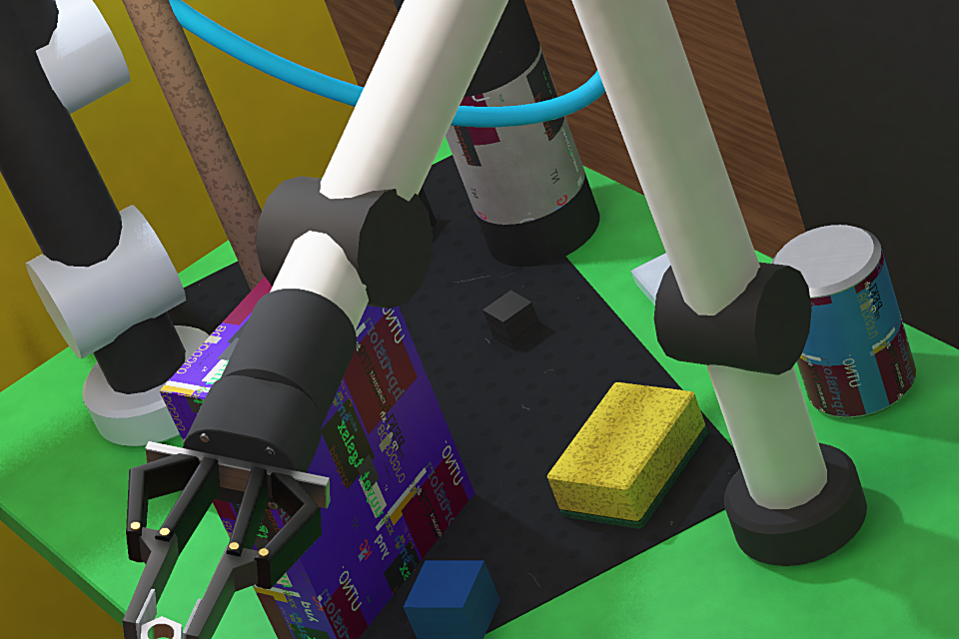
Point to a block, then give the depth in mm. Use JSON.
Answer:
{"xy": [512, 319], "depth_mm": 2103}

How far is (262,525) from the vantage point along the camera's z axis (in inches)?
72.95

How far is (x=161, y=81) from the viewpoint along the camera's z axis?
1.867 m

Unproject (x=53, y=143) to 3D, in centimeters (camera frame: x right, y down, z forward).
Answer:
(-29.8, -12.3, 206.1)

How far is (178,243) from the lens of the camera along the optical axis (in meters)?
2.555

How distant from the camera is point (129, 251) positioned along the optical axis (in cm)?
210.1

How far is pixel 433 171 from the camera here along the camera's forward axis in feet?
7.682

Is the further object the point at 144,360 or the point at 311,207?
the point at 144,360

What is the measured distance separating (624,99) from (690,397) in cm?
34.5

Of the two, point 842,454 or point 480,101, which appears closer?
point 842,454

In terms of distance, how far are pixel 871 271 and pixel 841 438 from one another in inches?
4.69

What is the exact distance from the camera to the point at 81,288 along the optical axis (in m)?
2.091

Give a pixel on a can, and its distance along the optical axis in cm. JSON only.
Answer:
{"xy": [850, 323], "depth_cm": 188.6}

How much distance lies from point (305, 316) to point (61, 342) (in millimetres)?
1039

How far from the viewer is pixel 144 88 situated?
248.4 cm

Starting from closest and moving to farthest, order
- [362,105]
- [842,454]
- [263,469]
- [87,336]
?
[263,469]
[362,105]
[842,454]
[87,336]

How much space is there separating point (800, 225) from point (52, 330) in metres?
1.068

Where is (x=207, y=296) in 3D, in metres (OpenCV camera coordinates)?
(-0.212, -0.018, 2.299)

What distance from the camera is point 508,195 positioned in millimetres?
2154
